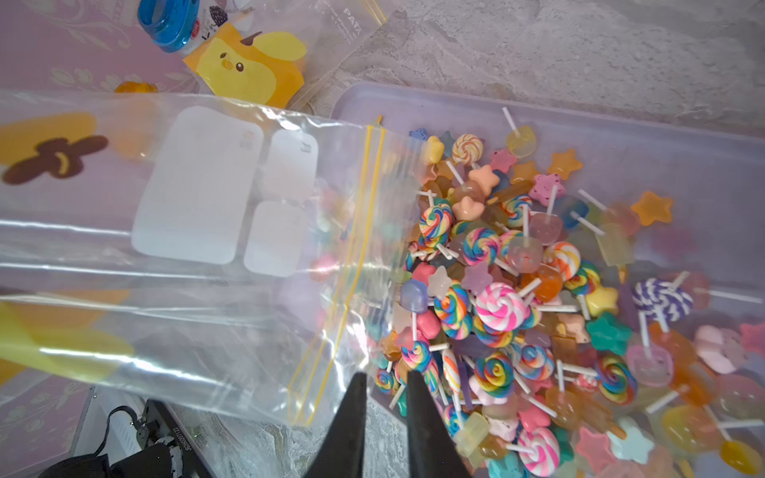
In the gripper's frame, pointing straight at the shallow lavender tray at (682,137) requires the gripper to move up.
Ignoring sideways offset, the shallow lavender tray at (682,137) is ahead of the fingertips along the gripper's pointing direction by 12.0 centimetres.
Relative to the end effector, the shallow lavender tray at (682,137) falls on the right.
